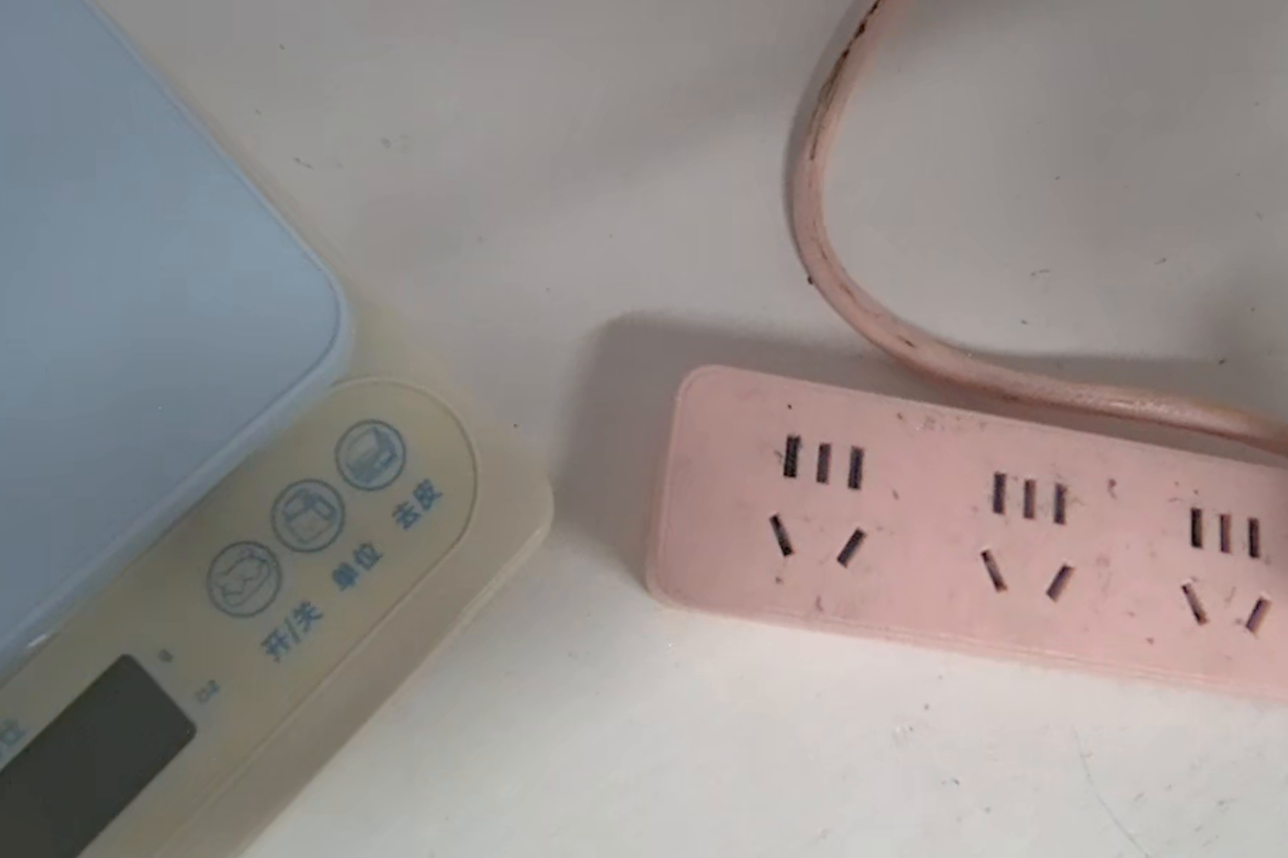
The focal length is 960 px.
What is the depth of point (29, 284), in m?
0.162
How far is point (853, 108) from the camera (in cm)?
23.3
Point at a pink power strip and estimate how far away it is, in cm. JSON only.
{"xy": [861, 515], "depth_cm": 18.3}
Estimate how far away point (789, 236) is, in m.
0.223
